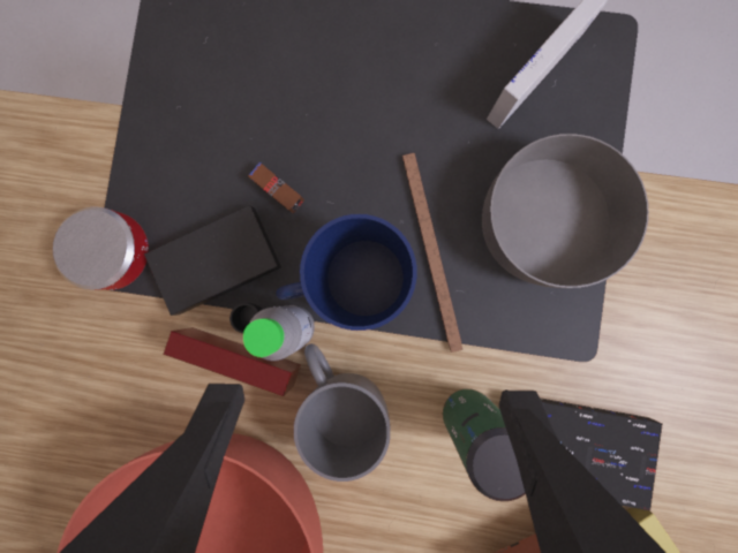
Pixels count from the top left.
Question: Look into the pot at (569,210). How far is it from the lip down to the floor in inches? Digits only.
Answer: 2.2

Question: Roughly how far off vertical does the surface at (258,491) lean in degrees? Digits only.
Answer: 90

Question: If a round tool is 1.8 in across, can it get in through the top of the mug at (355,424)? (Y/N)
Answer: Y

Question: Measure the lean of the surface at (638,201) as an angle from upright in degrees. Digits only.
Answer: 1

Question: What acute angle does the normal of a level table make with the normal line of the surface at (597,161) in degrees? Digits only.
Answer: 86

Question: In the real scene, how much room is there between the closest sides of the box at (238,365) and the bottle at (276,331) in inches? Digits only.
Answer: 0.4

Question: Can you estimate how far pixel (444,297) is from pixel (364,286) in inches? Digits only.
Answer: 3.3

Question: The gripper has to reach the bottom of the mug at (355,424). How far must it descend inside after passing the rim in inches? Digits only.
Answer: 2.5

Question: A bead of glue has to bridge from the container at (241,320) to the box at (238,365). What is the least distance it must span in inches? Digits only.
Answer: 0.6

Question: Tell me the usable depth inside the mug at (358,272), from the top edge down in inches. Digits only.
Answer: 4.6

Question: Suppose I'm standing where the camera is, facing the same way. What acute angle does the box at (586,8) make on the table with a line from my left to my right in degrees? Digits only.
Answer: 48

